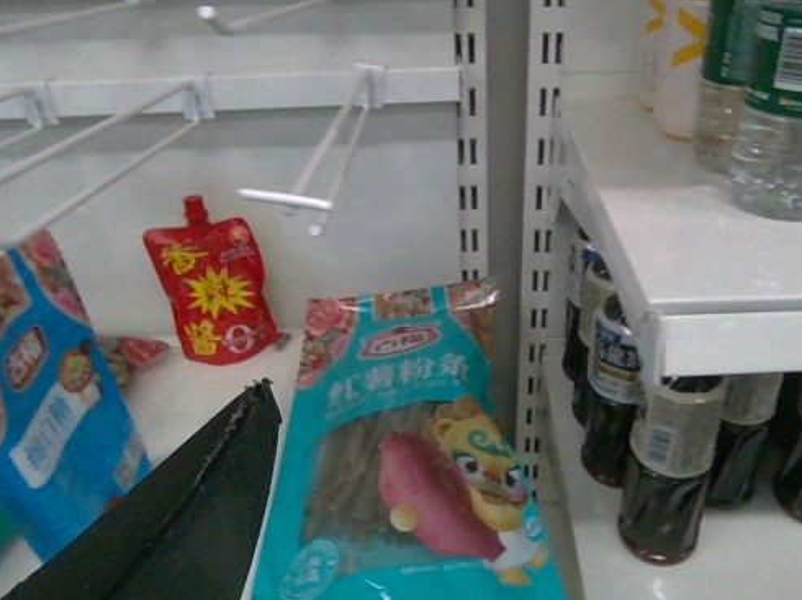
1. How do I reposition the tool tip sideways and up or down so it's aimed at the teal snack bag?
left: 4.8 centimetres; down: 29.8 centimetres
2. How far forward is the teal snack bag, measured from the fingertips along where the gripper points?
approx. 23.4 centimetres
